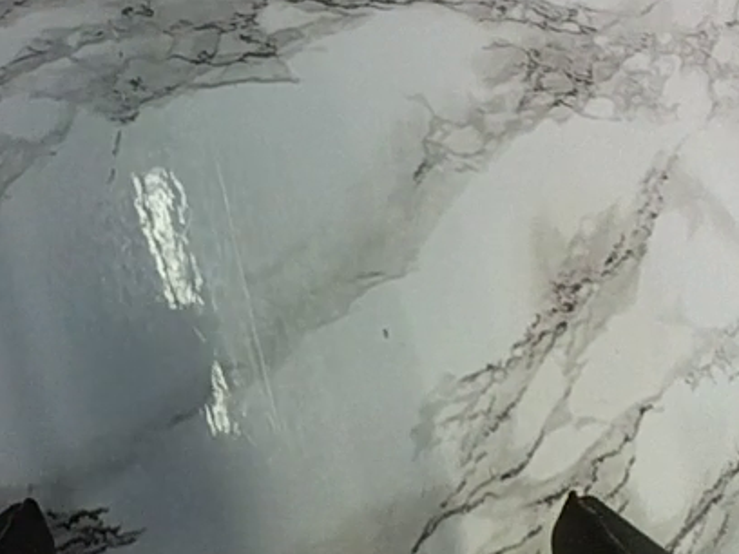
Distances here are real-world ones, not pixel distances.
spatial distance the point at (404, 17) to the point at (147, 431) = 13.1 cm
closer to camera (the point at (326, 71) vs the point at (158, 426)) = the point at (158, 426)
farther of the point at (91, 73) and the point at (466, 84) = the point at (466, 84)
